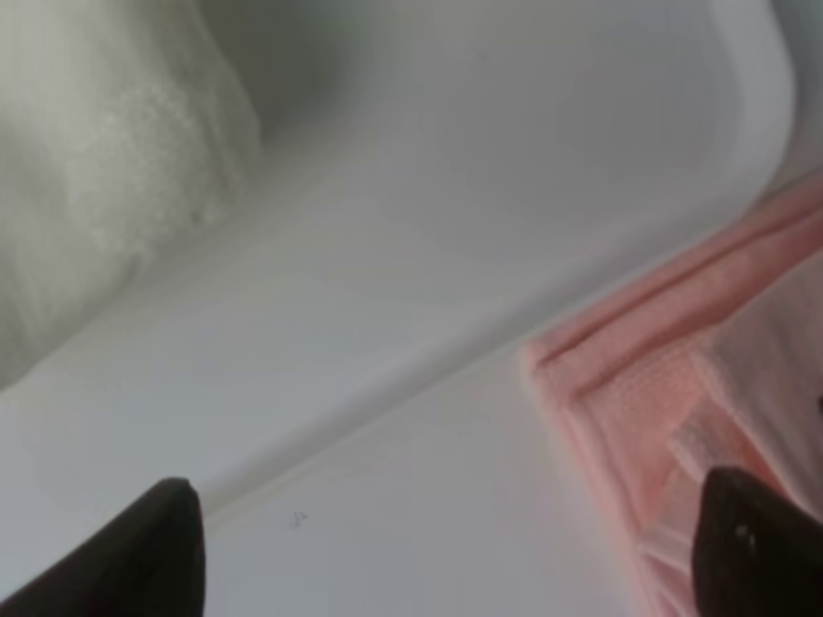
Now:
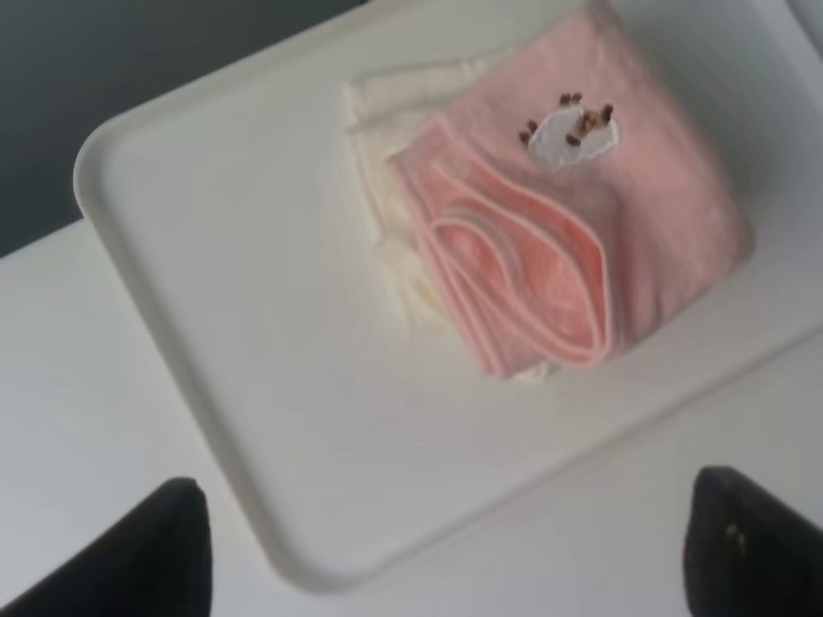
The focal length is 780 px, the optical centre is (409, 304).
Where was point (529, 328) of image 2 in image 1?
out of view
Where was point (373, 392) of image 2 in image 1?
out of view
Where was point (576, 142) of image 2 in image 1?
out of view
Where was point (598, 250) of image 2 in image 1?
out of view
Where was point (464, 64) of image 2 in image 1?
out of view
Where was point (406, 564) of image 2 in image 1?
out of view
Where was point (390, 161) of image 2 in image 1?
out of view
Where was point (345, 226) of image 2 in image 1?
out of view
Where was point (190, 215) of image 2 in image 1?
out of view
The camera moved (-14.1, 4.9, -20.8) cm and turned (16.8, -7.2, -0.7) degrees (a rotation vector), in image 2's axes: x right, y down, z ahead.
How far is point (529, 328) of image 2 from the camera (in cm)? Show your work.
Same point in image 1: out of view, so can't triangulate
Depth ≈ 33.6 cm
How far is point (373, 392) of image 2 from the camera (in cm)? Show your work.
Same point in image 1: out of view, so can't triangulate
Depth ≈ 38.4 cm
